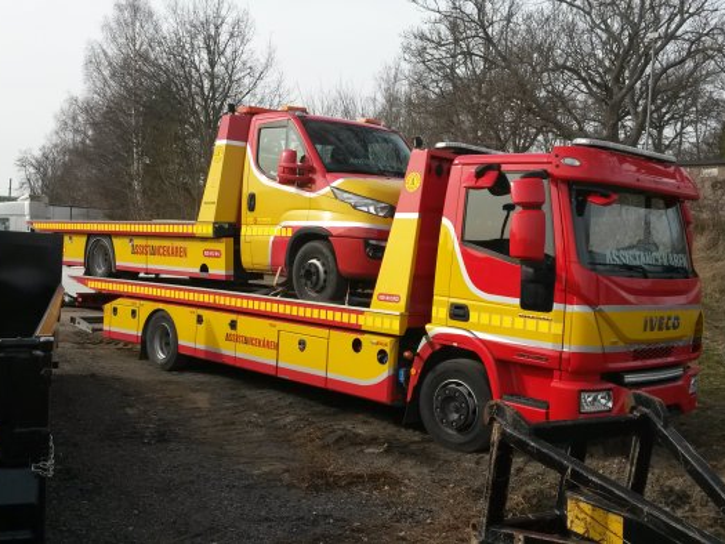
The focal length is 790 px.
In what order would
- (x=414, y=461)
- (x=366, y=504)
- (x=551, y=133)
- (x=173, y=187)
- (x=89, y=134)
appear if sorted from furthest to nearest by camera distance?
(x=89, y=134) → (x=173, y=187) → (x=551, y=133) → (x=414, y=461) → (x=366, y=504)

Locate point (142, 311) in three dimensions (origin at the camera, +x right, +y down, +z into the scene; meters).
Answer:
(-3.05, 0.55, 11.00)

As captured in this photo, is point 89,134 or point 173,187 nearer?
point 173,187

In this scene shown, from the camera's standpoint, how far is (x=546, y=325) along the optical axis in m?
6.21

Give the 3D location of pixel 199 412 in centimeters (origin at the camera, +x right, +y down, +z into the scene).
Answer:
(-168, 145, 818)

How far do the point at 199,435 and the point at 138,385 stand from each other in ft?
7.91

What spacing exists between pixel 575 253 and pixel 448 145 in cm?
171

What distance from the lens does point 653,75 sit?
1214 inches

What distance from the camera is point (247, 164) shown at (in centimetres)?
940

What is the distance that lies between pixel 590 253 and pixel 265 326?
3910 mm

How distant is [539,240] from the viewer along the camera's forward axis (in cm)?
598

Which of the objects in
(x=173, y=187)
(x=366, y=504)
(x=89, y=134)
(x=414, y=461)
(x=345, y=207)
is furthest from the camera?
(x=89, y=134)

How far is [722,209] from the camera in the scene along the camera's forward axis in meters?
18.9

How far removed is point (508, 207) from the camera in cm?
660

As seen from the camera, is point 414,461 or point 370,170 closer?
point 414,461

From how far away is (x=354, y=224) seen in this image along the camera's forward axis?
309 inches

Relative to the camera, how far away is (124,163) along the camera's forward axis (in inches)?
1545

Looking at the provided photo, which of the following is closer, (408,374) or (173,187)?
(408,374)

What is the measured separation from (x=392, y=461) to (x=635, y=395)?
9.23 ft

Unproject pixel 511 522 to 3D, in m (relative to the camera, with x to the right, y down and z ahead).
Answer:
(0.72, 1.22, 3.86)

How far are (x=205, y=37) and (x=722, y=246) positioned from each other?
23.9 m

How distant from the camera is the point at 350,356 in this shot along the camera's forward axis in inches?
307

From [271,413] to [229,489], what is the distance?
8.39 feet
